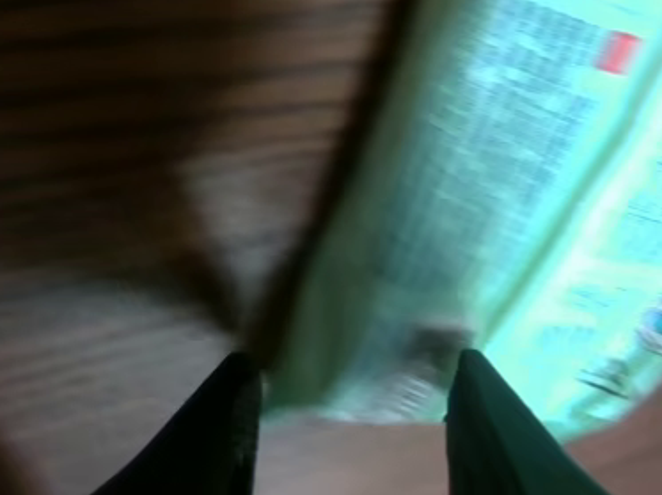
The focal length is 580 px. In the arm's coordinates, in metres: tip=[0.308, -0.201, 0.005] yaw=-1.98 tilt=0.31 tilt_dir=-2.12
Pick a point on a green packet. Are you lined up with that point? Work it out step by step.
Green packet: pixel (650, 87)
Going straight down, the gripper lands at: (336, 372)
Offset right in the image ≈ 0.046 m
Offset up in the image ≈ 0.048 m
Image right, in the arm's axes = (cos(yaw), sin(yaw)) = (cos(-1.98), sin(-1.98)) = (-0.398, -0.917)
Image up, in the arm's axes = (-sin(yaw), cos(yaw)) = (0.917, -0.398)
Move = offset right * image right + offset up * image up = 0.046 * (-0.398, -0.917) + 0.048 * (0.917, -0.398) = (0.026, -0.061) m
New position = tip + move = (0.308, -0.201) + (0.026, -0.061) = (0.334, -0.262) m
Distance to move = sqrt(0.026^2 + (-0.061)^2) = 0.066 m
Lined up (within 0.02 m)? 0.066 >= 0.02, so no
